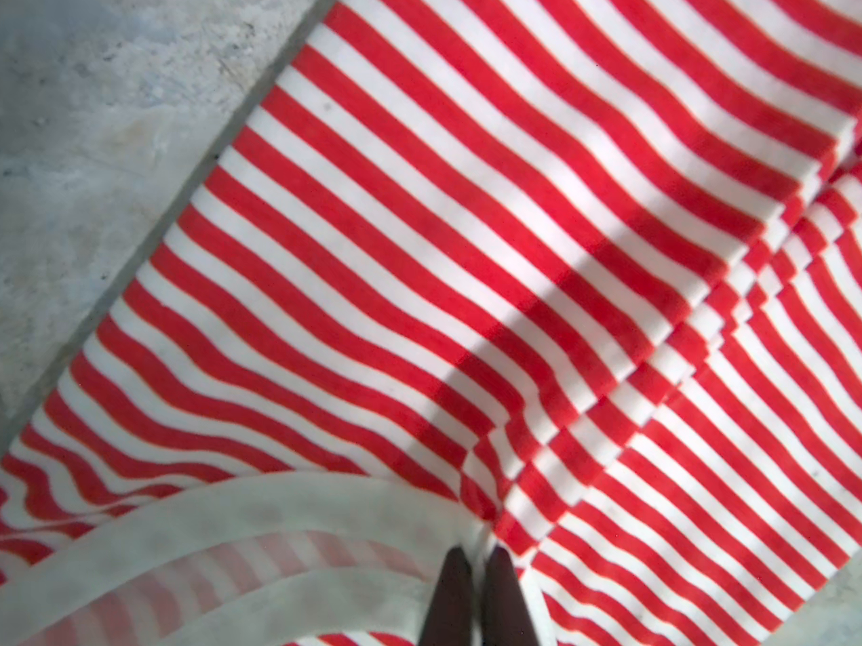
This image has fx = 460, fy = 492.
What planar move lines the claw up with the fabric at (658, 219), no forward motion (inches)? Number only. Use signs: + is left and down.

-2, -2

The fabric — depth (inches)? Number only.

4

